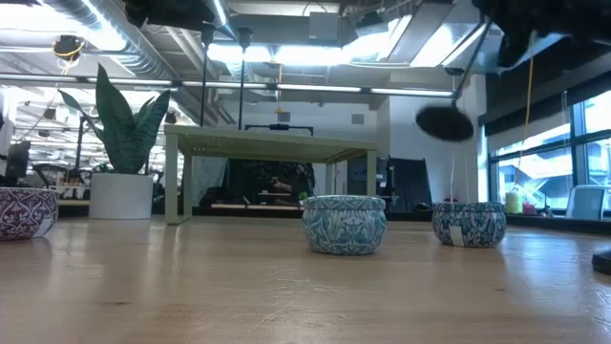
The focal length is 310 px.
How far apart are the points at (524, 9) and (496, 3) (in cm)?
4.1
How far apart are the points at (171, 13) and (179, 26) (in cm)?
1.8
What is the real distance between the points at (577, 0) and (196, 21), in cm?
49.2
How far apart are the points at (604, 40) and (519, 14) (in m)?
0.10
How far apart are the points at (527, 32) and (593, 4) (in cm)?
7.0
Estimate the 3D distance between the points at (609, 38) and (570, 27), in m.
0.05
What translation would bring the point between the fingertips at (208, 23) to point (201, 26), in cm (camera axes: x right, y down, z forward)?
-1.5, -0.3, 1.5
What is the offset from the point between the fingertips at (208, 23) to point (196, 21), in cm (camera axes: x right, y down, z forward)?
-2.1, -0.8, 1.0
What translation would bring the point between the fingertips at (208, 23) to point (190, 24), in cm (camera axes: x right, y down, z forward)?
-2.9, -0.2, 0.8
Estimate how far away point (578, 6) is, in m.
0.38
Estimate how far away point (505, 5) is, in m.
0.43
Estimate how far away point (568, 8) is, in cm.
37.3
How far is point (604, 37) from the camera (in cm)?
38.7
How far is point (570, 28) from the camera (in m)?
0.39
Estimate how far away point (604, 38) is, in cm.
38.9
